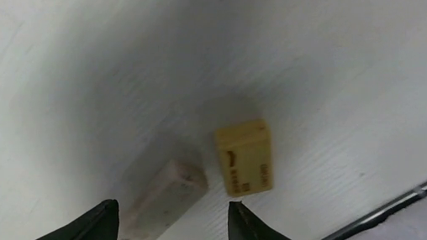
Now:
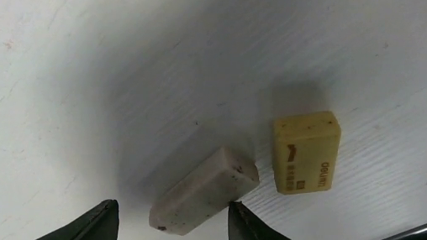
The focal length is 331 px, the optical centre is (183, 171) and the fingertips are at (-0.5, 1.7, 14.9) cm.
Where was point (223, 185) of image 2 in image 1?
[176, 193]
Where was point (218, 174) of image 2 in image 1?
[170, 184]
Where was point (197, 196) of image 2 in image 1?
[154, 207]
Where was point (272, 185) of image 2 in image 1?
[223, 190]
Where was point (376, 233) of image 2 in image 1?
[328, 227]
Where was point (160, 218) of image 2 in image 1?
[123, 231]
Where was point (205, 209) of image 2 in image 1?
[163, 218]
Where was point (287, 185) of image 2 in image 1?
[233, 188]
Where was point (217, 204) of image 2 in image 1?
[173, 212]
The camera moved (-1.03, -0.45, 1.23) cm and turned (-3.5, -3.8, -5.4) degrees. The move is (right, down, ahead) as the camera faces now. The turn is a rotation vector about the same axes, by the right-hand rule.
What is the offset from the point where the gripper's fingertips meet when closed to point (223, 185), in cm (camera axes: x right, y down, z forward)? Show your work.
Same point in image 1: (176, 193)
Lens distortion: small
Without the rotation = (176, 193) rotated by (3.5, 3.8, 5.4) degrees = (197, 173)
Disparity in x = 197 - 223 = -26 px
Pixels from centre = 197 - 183 = 14 px
Depth = (focal length * move right - pixels from centre * move ahead) / disparity = (331 * (-1.03) - 14 * 1.23) / (-26) = (-340.93 - 17.22) / (-26) = -358.15 / (-26) = 13.8 cm
Right of the camera = (x - centre x) * depth / focal length = (223 - 183) * 13.8 / 331 = 1.7 cm
Down from the camera = (y - centre y) * depth / focal length = (185 - 171) * 13.8 / 331 = 0.6 cm
Offset = (right, down, depth) - fingertips = (1.7, 0.6, 13.8) - (-0.5, 1.7, 14.9) = (2.2, -1.1, -1.1) cm
Is that point where the fingertips would close? maybe
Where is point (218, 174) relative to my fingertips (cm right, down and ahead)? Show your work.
Same point in image 1: (170, 184)
Lens distortion: small
Without the rotation = (170, 184) rotated by (3.5, 3.8, 5.4) degrees = (192, 164)
Disparity in x = 192 - 218 = -26 px
Pixels from centre = 192 - 183 = 9 px
Depth = (focal length * move right - pixels from centre * move ahead) / disparity = (331 * (-1.03) - 9 * 1.23) / (-26) = (-340.93 - 11.07) / (-26) = -352 / (-26) = 13.5 cm
Right of the camera = (x - centre x) * depth / focal length = (218 - 183) * 13.5 / 331 = 1.4 cm
Down from the camera = (y - centre y) * depth / focal length = (174 - 171) * 13.5 / 331 = 0.1 cm
Offset = (right, down, depth) - fingertips = (1.4, 0.1, 13.5) - (-0.5, 1.7, 14.9) = (1.9, -1.6, -1.4) cm
Is that point where the fingertips would close? no
